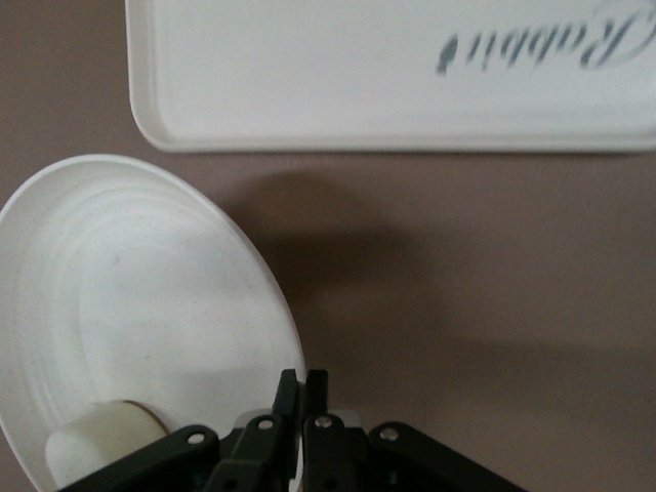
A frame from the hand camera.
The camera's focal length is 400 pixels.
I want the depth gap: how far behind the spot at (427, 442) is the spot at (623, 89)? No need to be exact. The spot at (623, 89) sits 59mm further back.
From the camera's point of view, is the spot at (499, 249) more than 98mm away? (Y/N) Y.
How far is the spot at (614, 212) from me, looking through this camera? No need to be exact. Approximately 176mm.
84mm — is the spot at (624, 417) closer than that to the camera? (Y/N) N.
